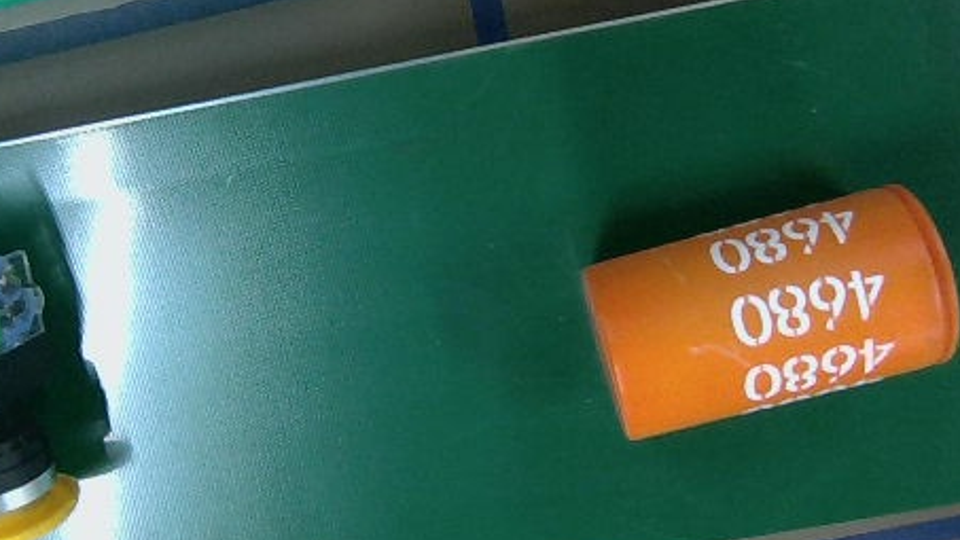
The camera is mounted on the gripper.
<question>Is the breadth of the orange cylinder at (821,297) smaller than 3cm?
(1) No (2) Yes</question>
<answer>1</answer>
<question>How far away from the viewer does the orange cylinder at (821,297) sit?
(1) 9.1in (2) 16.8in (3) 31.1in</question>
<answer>1</answer>
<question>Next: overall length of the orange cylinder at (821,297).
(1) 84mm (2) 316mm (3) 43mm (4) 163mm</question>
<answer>1</answer>
